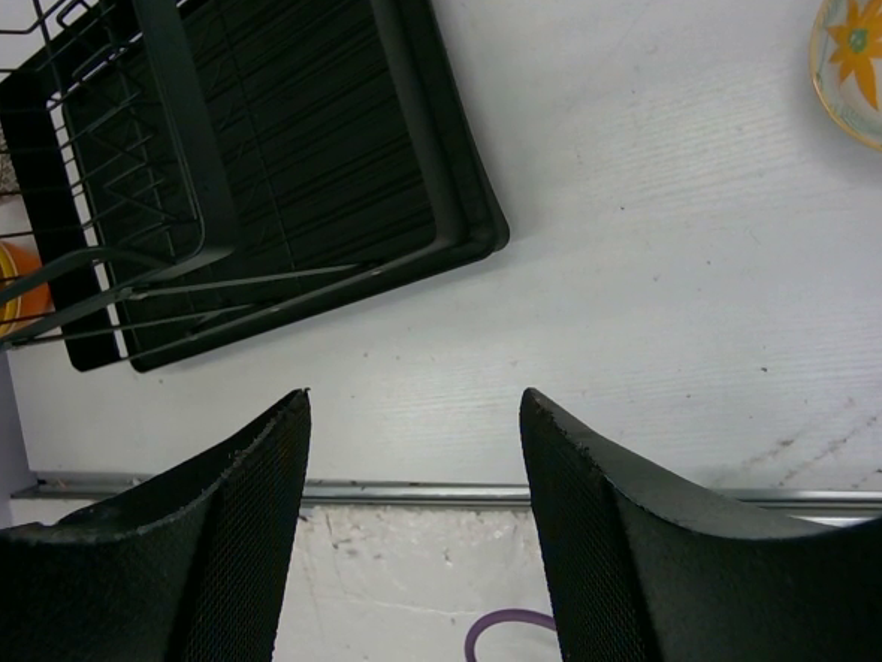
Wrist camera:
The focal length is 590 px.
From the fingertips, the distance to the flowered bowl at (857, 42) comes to thirteen inches.
